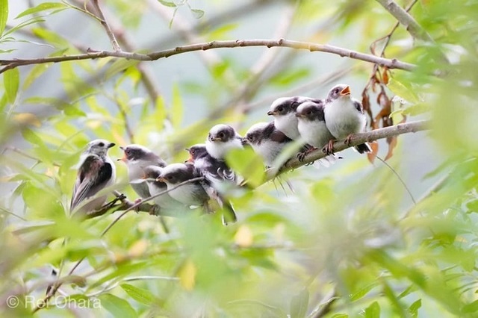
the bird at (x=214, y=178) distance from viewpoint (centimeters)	101.0
